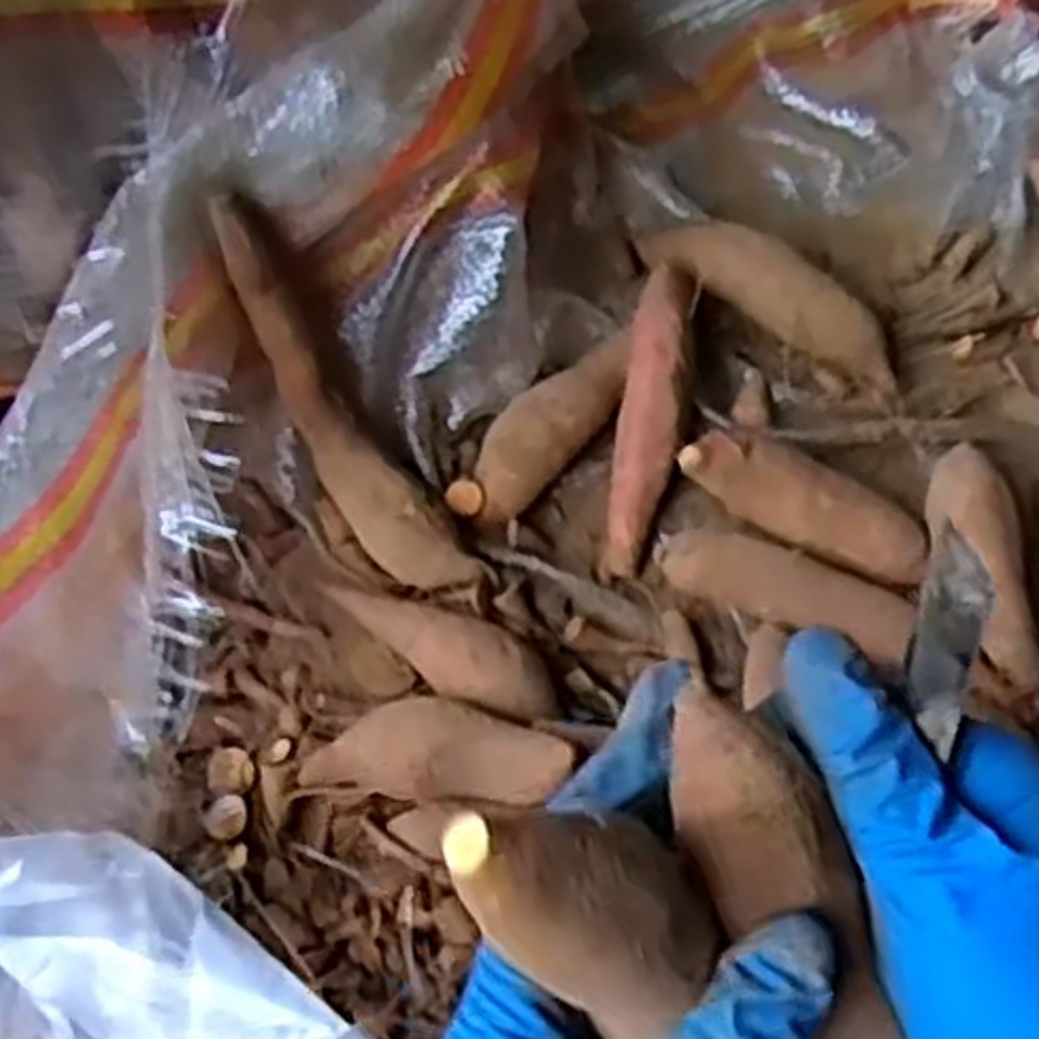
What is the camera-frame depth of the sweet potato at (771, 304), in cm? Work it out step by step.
Opposite edges: (637, 241), (897, 393)
Actual size across the line of sight ≈ 11.9 cm
Size in the image = √((897 - 637)² + (393 - 241)²) = 301 px
Focal length ≈ 1350 px
Depth = focal length × actual size / size in the image = 1350 × 11.9 / 301 = 53.4 cm
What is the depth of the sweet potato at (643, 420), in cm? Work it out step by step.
Opposite edges: (671, 264), (627, 578)
Actual size across the line of sight ≈ 12.1 cm
Size in the image = √((671 - 627)² + (578 - 264)²) = 317 px
Depth = focal length × actual size / size in the image = 1350 × 12.1 / 317 = 51.5 cm
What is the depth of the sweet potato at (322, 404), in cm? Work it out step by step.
Opposite edges: (208, 200), (456, 586)
Actual size across the line of sight ≈ 16.7 cm
Size in the image = √((456 - 208)² + (586 - 200)²) = 459 px
Depth = focal length × actual size / size in the image = 1350 × 16.7 / 459 = 49.1 cm
